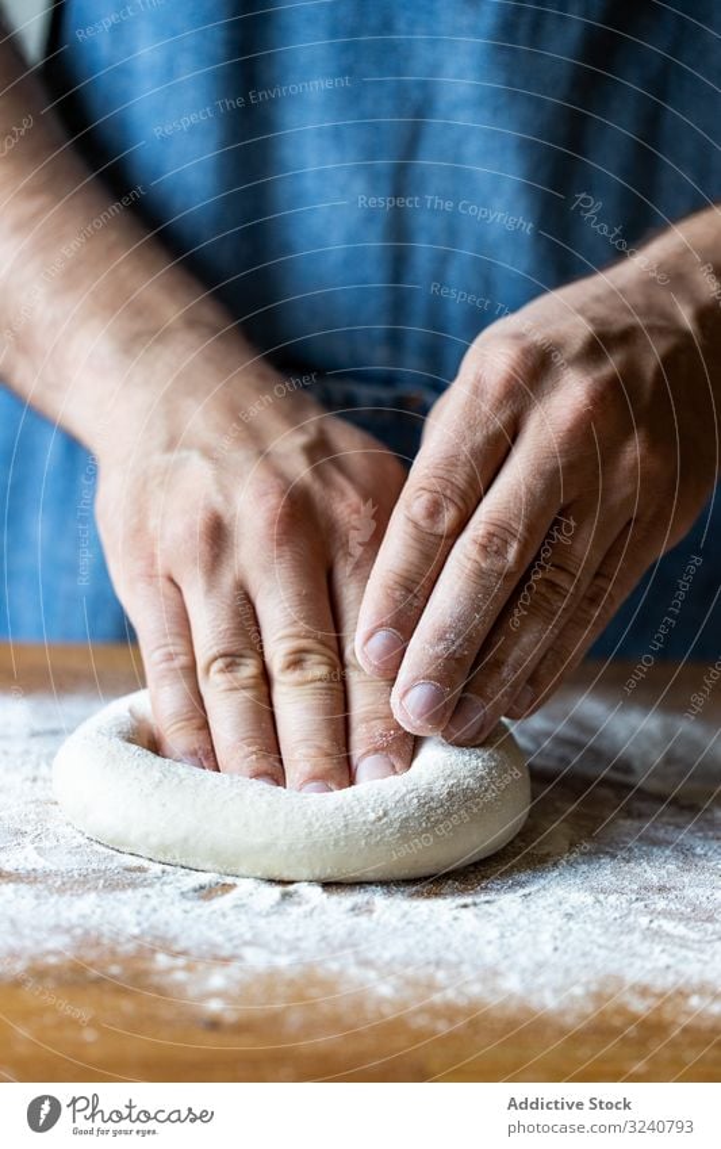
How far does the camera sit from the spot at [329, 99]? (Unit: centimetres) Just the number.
85.2
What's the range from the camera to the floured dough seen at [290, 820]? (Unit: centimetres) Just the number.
66.6
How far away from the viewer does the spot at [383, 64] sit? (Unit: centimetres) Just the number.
84.1
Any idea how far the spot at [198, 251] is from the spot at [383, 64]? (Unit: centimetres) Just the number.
13.1
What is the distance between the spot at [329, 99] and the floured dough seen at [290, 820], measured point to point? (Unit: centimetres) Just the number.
38.3
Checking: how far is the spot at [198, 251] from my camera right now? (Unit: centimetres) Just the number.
86.8
